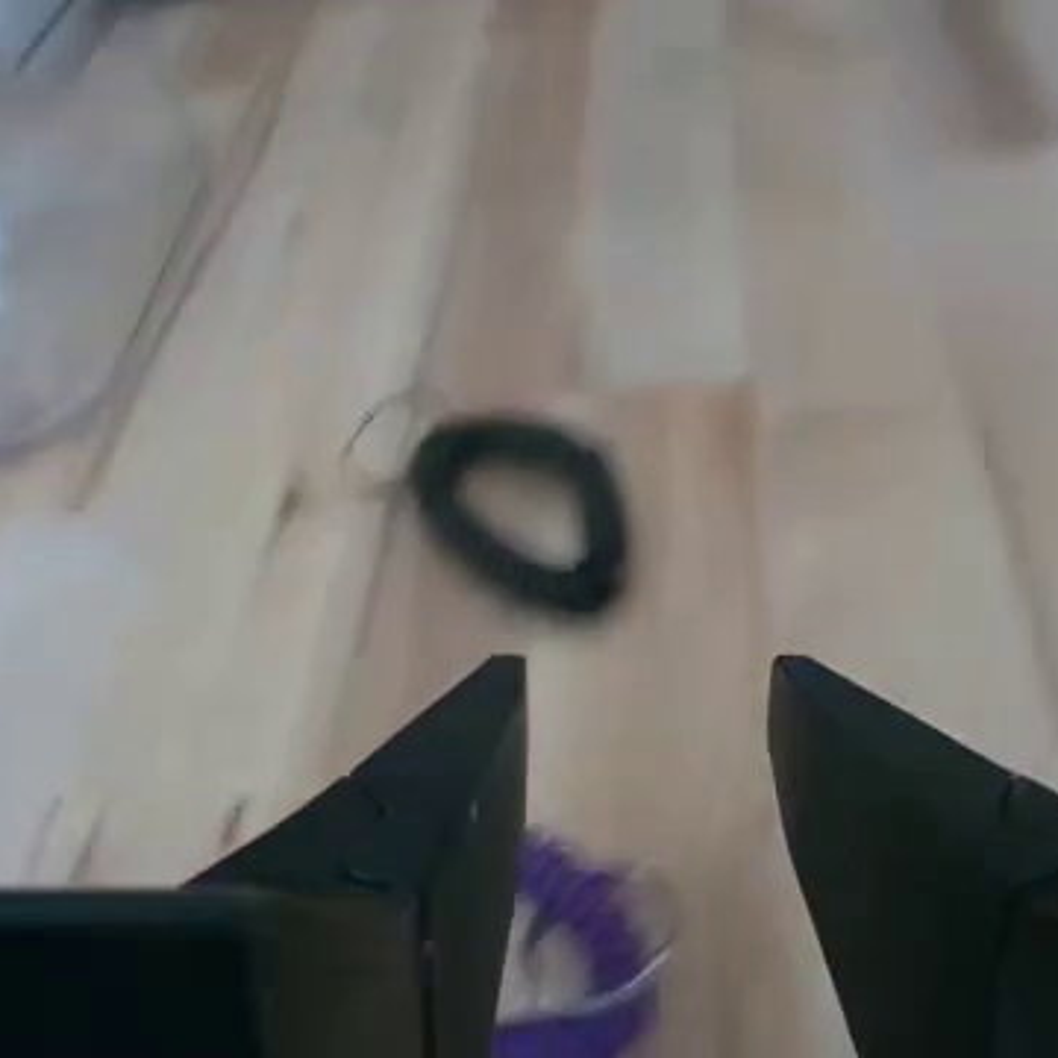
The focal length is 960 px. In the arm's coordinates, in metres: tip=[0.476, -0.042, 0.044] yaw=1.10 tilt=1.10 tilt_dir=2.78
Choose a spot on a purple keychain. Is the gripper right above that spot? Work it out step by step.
Purple keychain: pixel (592, 918)
Spot straight below the gripper: (705, 879)
Gap right in the image ≈ -0.017 m
Gap up in the image ≈ -0.004 m
Image right, in the arm's axes = (cos(yaw), sin(yaw)) = (cos(1.10), sin(1.10)) = (0.454, 0.891)
Image up, in the arm's axes = (-sin(yaw), cos(yaw)) = (-0.891, 0.454)
Move = gap right × image right + gap up × image up = -0.017 × (0.454, 0.891) + (-0.004) × (-0.891, 0.454) = (-0.004, -0.017) m
Goal = tip + move = (0.476, -0.042) + (-0.004, -0.017) = (0.472, -0.059) m
Length of the move = √((-0.004)² + (-0.017)²) = 0.017 m
Lined up (within 0.02 m)? 0.017 < 0.02, so yes
